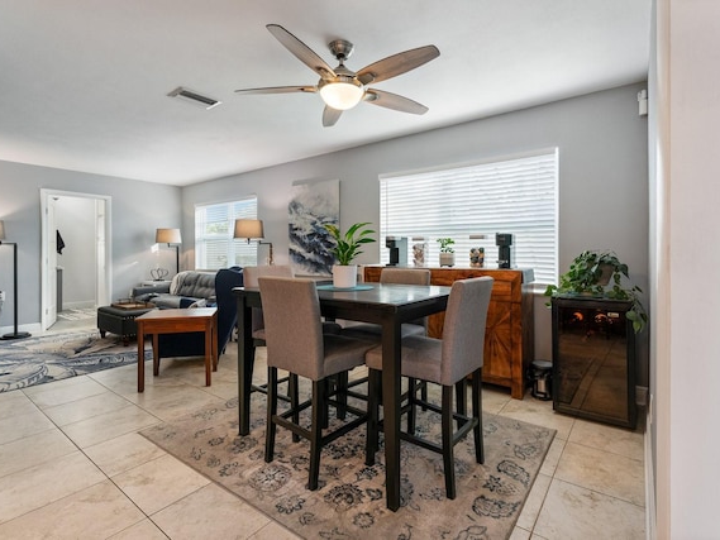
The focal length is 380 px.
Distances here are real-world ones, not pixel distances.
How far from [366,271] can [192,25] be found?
2.32 m

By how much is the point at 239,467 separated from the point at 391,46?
8.63ft

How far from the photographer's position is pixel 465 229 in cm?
379

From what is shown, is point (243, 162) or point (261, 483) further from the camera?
point (243, 162)

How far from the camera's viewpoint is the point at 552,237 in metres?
3.28

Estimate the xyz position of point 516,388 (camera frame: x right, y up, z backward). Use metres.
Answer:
(1.24, -0.94, -2.95)

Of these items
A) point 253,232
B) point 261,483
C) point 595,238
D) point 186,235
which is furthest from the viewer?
point 186,235

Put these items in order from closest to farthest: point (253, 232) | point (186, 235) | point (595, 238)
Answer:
1. point (595, 238)
2. point (253, 232)
3. point (186, 235)

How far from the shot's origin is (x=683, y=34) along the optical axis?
80cm

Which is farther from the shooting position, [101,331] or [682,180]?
[101,331]

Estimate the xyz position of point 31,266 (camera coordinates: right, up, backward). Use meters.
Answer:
(-4.92, 0.06, -5.75)

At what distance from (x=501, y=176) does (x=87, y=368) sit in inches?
175

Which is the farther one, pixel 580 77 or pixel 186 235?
pixel 186 235

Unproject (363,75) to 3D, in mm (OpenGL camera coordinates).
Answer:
(23, 1082, -2088)

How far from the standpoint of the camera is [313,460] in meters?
1.81

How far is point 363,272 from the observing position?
12.5 feet

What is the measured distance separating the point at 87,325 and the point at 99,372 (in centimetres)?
318

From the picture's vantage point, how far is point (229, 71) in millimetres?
2759

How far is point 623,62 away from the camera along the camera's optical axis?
2526 millimetres

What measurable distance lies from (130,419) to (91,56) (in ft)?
8.11

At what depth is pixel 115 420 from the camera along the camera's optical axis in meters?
2.62

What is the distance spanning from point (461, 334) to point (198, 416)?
1968mm

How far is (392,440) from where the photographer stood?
5.52 ft
